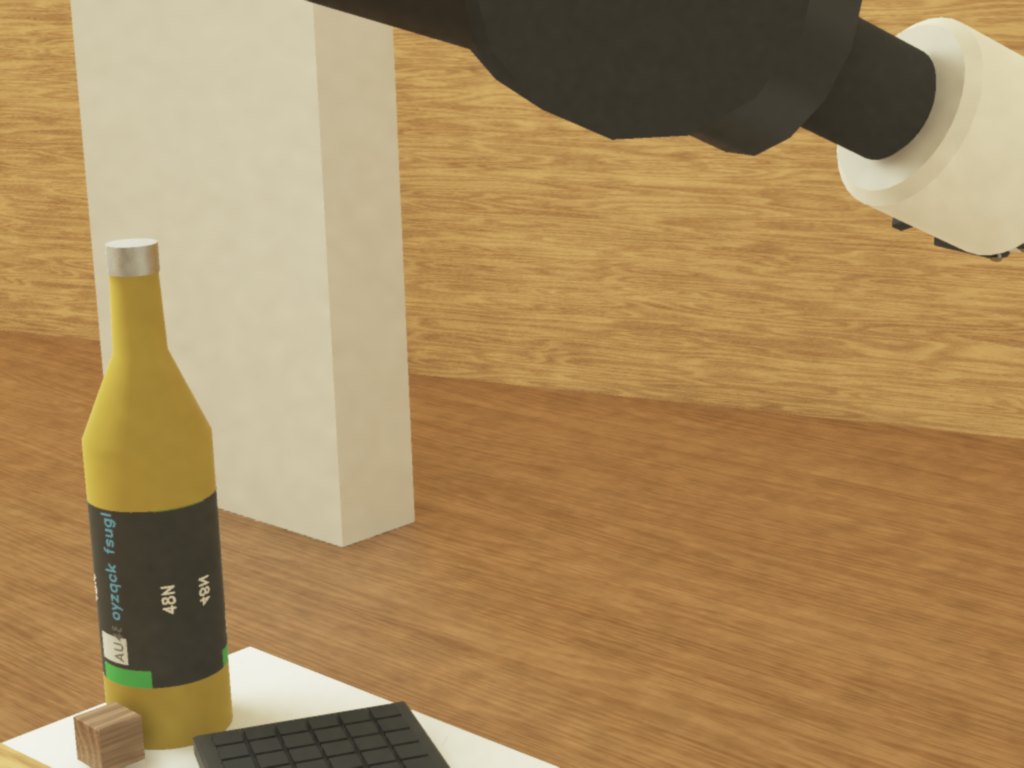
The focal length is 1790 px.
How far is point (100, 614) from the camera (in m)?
1.071
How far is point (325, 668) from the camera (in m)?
2.734
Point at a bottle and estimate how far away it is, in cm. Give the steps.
Position in the image: (155, 522)
Edges: (129, 239), (174, 748)
Span in the image = √((174 - 129)² + (748 - 239)²) = 511 px
True span ≈ 30.5 cm
Distance from the camera = focal length · true span / span in the image = 1790 · 30.5 / 511 = 106.8 cm
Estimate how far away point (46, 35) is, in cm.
482.8
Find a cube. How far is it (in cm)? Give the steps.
Position in the image: (109, 737)
Edges: (75, 738), (142, 732)
Span in the image = √((142 - 75)² + (738 - 732)²) = 67 px
True span ≈ 4.0 cm
Distance from the camera = focal length · true span / span in the image = 1790 · 4.0 / 67 = 106.9 cm
